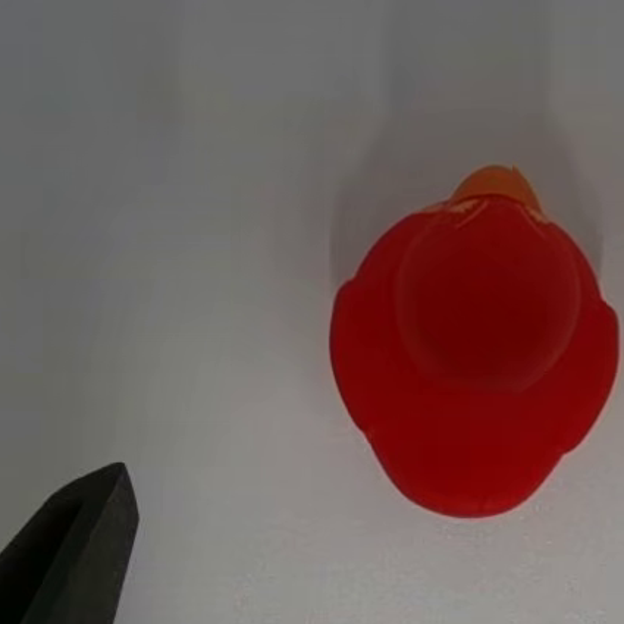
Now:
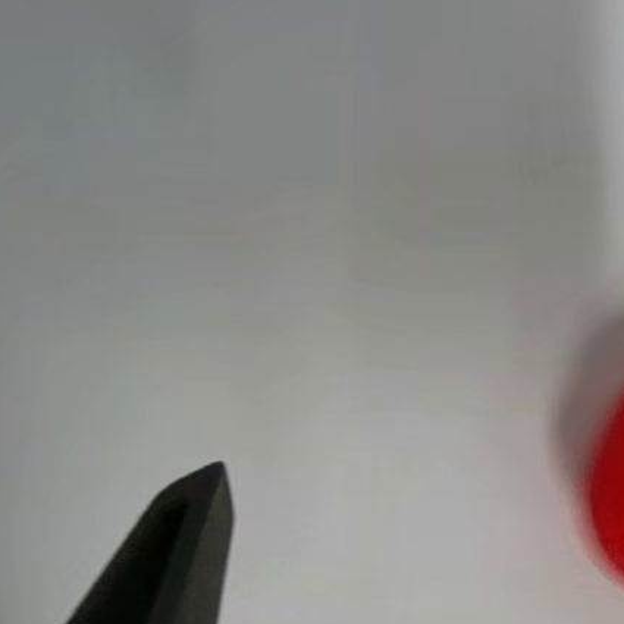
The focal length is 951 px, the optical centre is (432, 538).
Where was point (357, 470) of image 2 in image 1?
hidden
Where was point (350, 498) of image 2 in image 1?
hidden
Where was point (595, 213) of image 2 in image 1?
out of view
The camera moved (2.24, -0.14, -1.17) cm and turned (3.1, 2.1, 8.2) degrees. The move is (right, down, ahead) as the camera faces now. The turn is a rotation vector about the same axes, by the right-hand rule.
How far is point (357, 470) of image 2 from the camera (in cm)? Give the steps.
In image 1: hidden, so can't triangulate
Estimated depth ~ 18.9 cm
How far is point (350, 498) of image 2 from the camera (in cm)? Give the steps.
In image 1: hidden, so can't triangulate
Estimated depth ~ 19.0 cm
